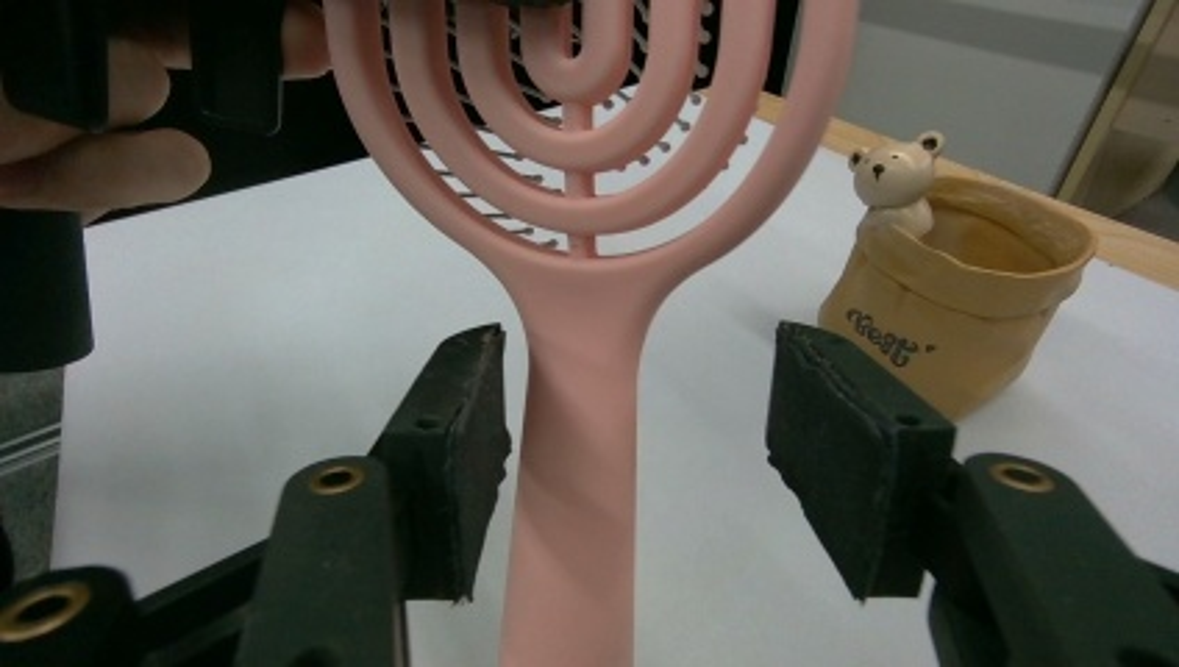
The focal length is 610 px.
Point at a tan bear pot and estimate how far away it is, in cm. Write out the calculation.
Location: (960, 298)
Opposite edges: (862, 218), (1040, 337)
Apparent size = √((1040 - 862)² + (337 - 218)²) = 214 px
Actual size ≈ 7.8 cm
Depth = focal length · actual size / apparent size = 610 · 7.8 / 214 = 22.2 cm
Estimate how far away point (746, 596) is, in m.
0.200
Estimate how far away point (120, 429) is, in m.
0.270
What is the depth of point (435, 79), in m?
0.104
